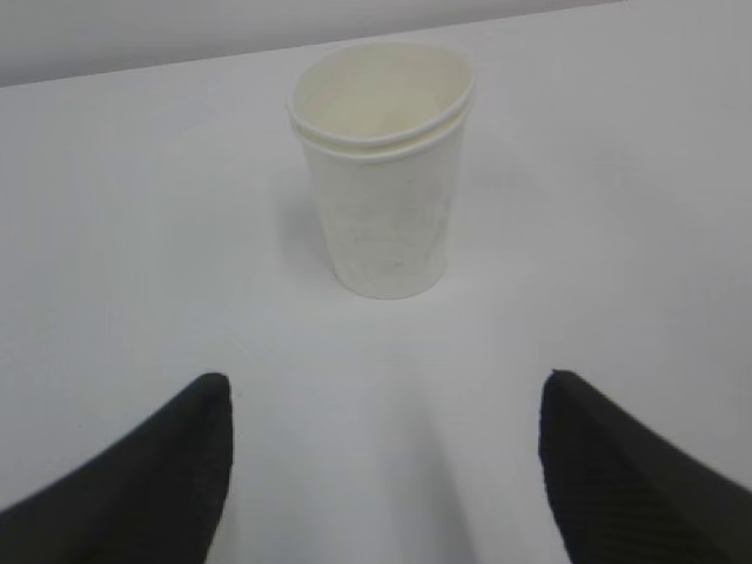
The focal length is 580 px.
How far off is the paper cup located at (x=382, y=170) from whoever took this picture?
~7.6 inches

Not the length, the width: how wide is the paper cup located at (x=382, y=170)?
~2.3 inches

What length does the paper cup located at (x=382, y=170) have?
~4.0 inches

